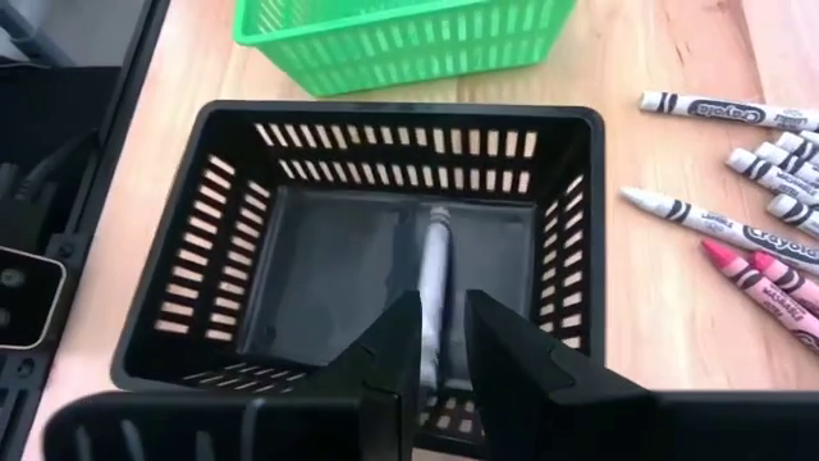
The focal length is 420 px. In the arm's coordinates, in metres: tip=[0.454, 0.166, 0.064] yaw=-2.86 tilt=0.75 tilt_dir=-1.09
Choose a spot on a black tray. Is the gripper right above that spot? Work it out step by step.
Black tray: pixel (230, 141)
Where the gripper would land: (465, 336)
Error right in the image ≈ -0.092 m
Error up in the image ≈ 0.079 m
Image right, in the arm's axes = (cos(yaw), sin(yaw)) = (cos(-2.86), sin(-2.86)) = (-0.961, -0.278)
Image up, in the arm's axes = (-sin(yaw), cos(yaw)) = (0.278, -0.961)
Move = error right × image right + error up × image up = -0.092 × (-0.961, -0.278) + 0.079 × (0.278, -0.961) = (0.110, -0.050) m
Goal = tip + move = (0.454, 0.166) + (0.110, -0.050) = (0.564, 0.116) m
Distance to move = √(0.110² + (-0.050)²) = 0.121 m
Lined up (within 0.02 m)? 0.121 ≥ 0.02, so no
